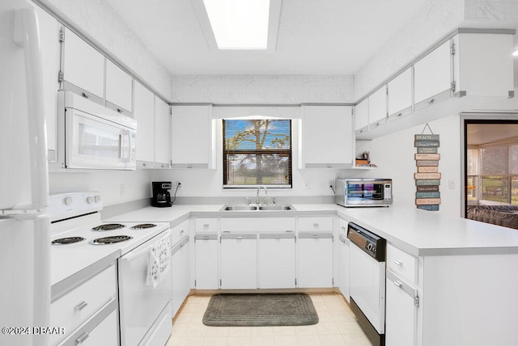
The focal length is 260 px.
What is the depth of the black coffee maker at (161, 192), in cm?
299.6
